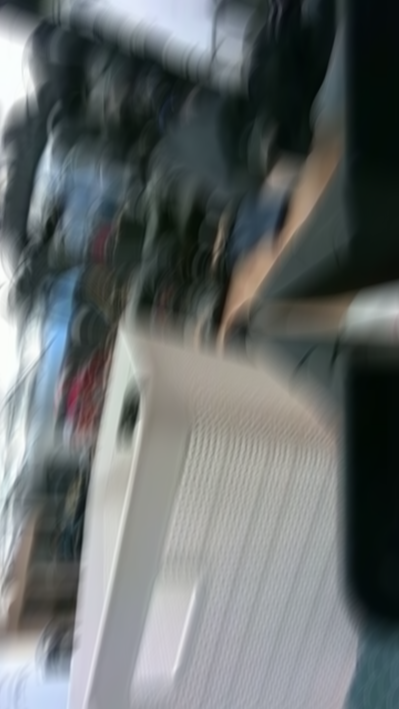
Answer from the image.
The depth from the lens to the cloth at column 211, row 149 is 0.47 meters.
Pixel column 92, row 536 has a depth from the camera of 0.47 meters.
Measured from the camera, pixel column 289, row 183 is 0.53 meters away.
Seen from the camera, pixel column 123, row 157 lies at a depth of 0.51 meters.
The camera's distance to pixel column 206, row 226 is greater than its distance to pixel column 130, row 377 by 0.41 meters.
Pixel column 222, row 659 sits 0.22 meters from the camera.
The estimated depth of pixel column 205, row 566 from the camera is 0.20 meters.
